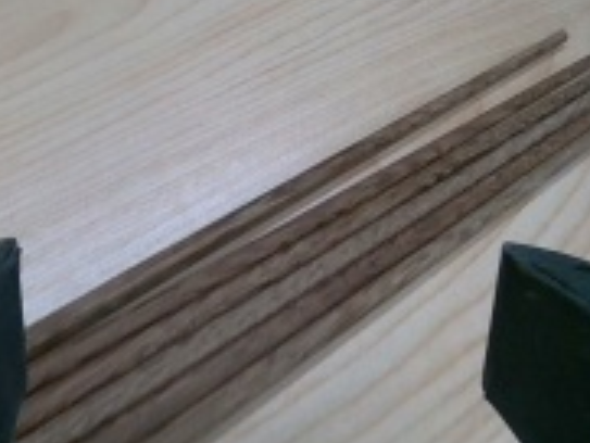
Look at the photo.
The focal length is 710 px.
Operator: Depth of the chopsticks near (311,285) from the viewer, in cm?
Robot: 18.3 cm
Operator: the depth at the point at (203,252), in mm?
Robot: 182 mm
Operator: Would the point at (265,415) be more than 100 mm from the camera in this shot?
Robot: Yes
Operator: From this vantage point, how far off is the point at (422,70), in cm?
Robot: 25.3 cm
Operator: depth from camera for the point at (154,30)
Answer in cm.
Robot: 23.1 cm
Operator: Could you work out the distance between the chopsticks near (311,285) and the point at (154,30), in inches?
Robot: 4.1 in
